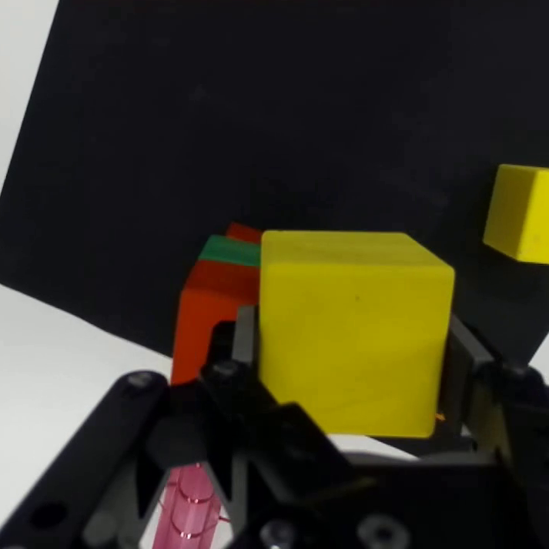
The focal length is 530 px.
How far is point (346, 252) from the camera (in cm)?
15.5
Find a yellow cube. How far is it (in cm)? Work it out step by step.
Pixel: (356, 346)
Endpoints: (259, 331), (446, 336)
Span in the image = sqrt((446 - 259)^2 + (336 - 331)^2) = 187 px
Physical span: about 5.2 cm
Distance = focal length * physical span / span in the image = 530 * 5.2 / 187 = 14.7 cm
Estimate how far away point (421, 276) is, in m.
0.141
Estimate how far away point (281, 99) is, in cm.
32.3
